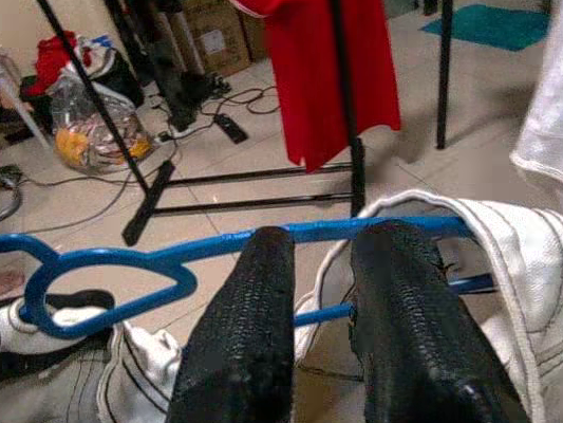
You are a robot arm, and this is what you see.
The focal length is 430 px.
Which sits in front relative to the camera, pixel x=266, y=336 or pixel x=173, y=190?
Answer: pixel x=266, y=336
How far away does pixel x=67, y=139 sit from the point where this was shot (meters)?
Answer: 1.52
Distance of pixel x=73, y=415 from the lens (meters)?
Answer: 0.27
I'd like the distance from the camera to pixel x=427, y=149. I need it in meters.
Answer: 1.21
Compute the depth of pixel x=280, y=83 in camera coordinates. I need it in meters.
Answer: 0.87
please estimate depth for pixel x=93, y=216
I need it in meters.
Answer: 1.35
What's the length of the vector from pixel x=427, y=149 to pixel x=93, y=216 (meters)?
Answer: 1.03
